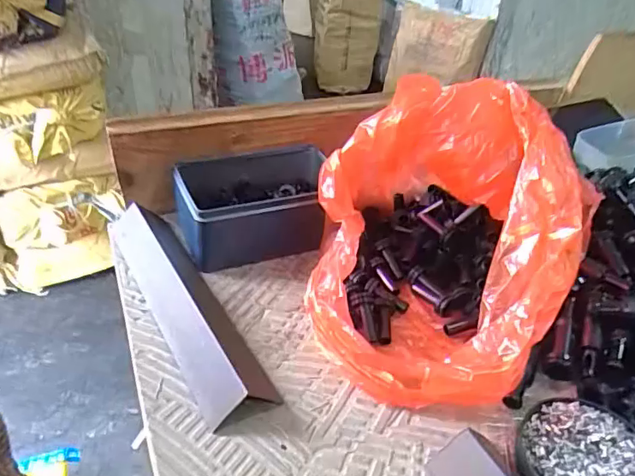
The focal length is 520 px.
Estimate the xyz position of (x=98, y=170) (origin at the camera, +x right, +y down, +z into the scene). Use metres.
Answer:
(-0.652, -0.200, 1.569)

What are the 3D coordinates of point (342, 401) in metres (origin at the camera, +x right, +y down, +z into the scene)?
(0.017, 0.111, 0.354)

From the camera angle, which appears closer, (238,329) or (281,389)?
(281,389)

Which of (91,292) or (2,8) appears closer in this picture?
(2,8)

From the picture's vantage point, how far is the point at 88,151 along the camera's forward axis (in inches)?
60.59

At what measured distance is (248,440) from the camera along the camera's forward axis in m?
0.325

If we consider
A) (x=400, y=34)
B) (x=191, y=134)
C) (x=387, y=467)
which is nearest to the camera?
(x=387, y=467)

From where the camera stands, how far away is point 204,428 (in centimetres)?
33.0

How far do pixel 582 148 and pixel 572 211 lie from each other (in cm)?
22.3

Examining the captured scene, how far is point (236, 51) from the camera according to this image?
2.491m

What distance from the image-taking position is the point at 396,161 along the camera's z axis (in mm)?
423

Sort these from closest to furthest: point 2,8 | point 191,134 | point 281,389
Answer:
point 281,389, point 191,134, point 2,8

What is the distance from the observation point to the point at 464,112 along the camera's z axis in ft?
1.255

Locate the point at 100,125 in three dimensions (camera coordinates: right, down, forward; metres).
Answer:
(-0.648, -0.336, 1.571)

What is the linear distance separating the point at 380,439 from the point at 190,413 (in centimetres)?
12.3

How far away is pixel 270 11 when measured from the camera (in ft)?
7.334

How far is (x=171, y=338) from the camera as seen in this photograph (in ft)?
1.268

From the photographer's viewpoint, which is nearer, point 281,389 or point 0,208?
point 281,389

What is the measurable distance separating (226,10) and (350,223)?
2.253 metres

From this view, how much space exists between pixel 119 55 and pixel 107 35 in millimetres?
82

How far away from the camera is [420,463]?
1.052 feet

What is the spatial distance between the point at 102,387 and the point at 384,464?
1211 mm

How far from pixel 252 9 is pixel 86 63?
1.052 meters
